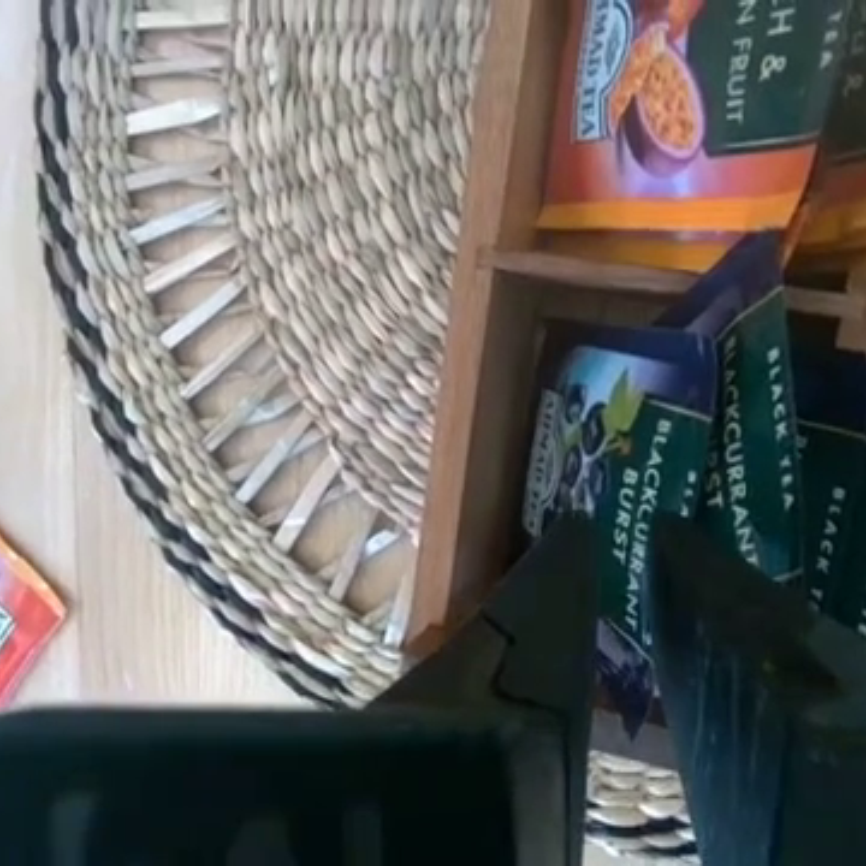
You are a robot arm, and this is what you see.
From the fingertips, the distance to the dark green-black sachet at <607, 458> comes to 3 centimeters.
